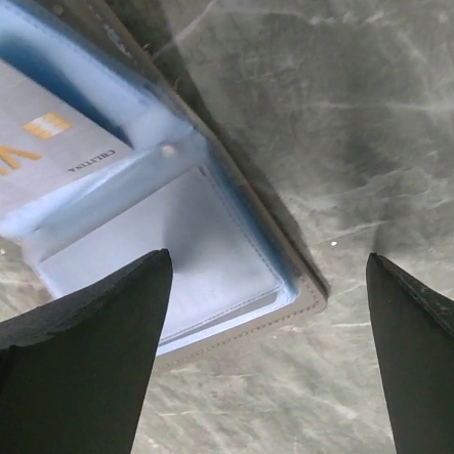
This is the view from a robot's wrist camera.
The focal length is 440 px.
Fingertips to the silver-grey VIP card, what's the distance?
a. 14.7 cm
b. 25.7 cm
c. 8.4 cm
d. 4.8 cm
c
